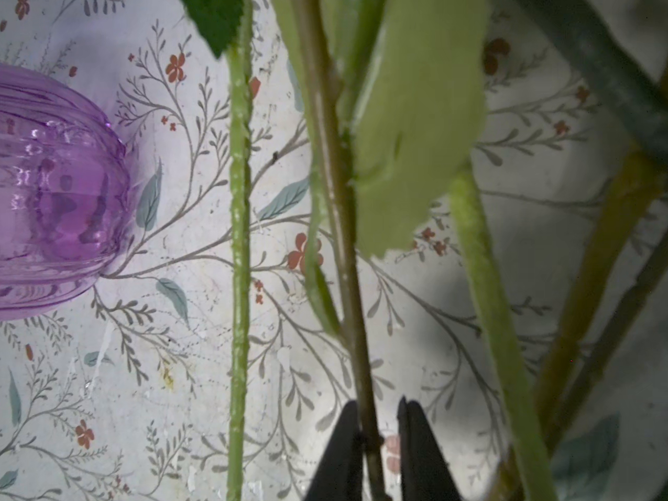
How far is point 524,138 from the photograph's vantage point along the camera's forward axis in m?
0.097

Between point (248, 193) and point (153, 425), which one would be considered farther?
point (153, 425)

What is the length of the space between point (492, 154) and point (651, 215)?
1.77 inches

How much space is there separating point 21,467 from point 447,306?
269mm

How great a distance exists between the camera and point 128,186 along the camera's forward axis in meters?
0.188

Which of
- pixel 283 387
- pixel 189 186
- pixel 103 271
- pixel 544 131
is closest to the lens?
pixel 544 131

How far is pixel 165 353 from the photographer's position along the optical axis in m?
0.179

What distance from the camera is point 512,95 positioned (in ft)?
0.322

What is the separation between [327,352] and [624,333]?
0.095 m

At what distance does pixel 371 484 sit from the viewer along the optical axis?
0.090 m

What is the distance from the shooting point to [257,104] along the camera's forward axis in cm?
14.7

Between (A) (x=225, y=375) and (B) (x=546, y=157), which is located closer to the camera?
(B) (x=546, y=157)

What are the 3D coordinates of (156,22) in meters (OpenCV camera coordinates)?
(-0.083, -0.103, 0.174)

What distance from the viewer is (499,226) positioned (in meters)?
0.103

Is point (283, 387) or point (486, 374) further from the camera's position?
point (283, 387)

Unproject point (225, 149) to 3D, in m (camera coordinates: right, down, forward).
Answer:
(-0.045, -0.041, 0.156)

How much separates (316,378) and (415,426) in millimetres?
62

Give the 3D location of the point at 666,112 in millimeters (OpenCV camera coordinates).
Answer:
(62, -24, 56)

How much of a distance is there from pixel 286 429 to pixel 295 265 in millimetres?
60

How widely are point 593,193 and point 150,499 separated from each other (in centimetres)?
22.1

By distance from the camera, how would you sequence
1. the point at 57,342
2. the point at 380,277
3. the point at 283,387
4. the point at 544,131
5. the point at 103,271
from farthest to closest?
the point at 57,342
the point at 103,271
the point at 283,387
the point at 380,277
the point at 544,131

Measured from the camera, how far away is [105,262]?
0.193 meters

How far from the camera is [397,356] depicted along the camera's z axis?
122mm
